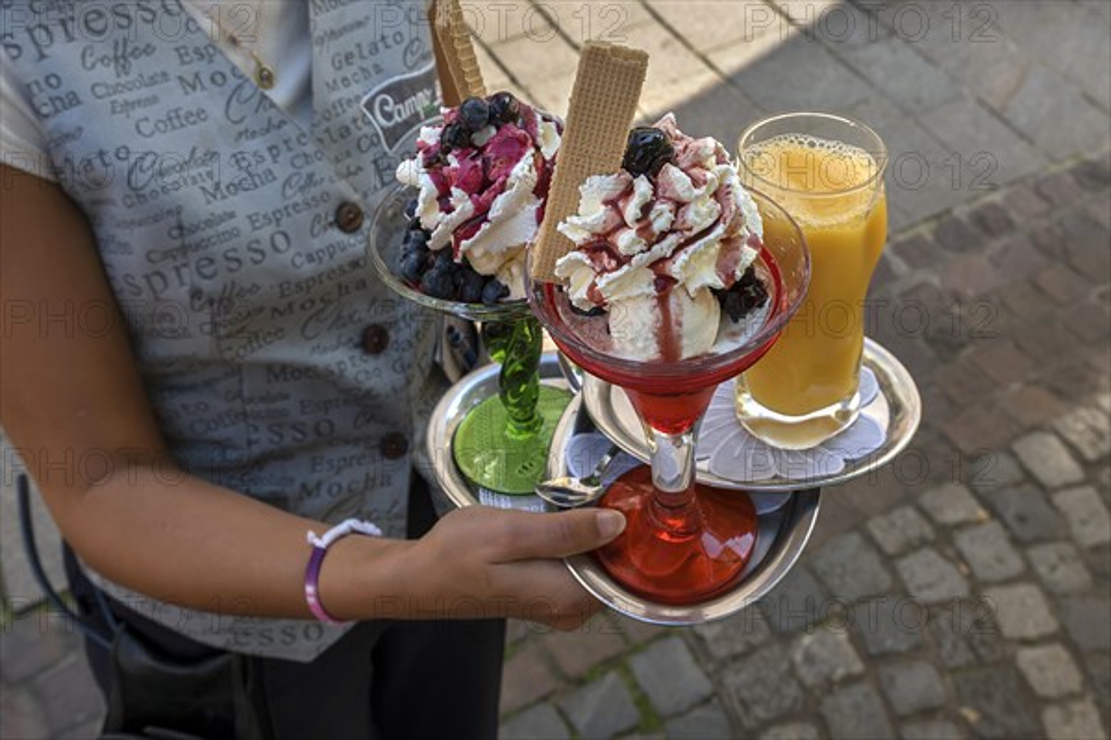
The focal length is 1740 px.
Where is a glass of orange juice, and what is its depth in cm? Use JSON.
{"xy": [837, 283], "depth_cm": 77.3}
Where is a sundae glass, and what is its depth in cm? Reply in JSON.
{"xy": [674, 339], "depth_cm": 67.7}
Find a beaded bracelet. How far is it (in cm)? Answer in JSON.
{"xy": [319, 561], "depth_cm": 76.9}
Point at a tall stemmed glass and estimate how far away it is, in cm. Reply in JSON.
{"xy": [671, 417], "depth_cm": 73.0}
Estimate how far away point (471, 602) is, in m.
0.751
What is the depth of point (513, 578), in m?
0.740
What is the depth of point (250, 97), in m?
0.752
